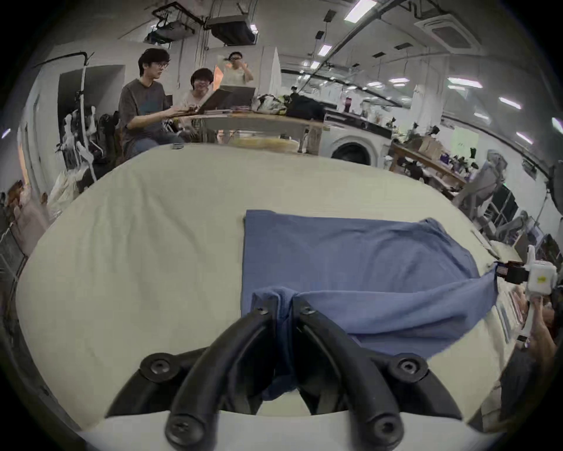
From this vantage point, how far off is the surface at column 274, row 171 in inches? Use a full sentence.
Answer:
In this image, the depth of the surface at column 274, row 171 is roughly 21.9 in.
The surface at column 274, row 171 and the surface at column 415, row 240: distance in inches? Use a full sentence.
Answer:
The surface at column 274, row 171 and the surface at column 415, row 240 sit about 18.9 in from each other.
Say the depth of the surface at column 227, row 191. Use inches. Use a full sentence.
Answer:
The surface at column 227, row 191 has a depth from the camera of 15.9 in.
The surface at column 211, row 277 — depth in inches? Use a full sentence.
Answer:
Measured from the camera, the surface at column 211, row 277 is 8.4 in away.
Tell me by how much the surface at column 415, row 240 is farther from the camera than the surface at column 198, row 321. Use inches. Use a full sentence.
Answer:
From the camera, the surface at column 415, row 240 is more distant than the surface at column 198, row 321 by 6.5 in.
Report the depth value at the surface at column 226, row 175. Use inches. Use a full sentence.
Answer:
In camera coordinates, the surface at column 226, row 175 has a depth of 18.9 in.
